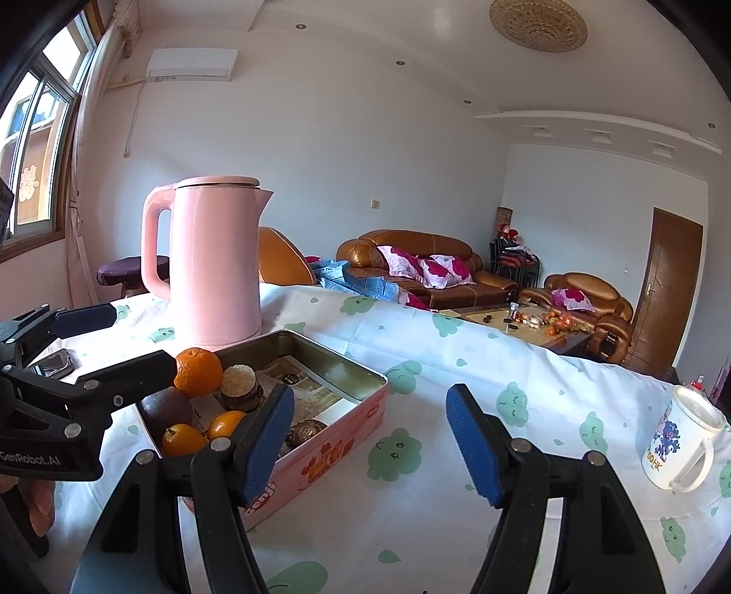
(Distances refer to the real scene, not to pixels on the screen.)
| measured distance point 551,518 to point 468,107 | 435.7 centimetres. |
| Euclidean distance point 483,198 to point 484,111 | 138.8 centimetres. |
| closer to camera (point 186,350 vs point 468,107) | Point 186,350. |
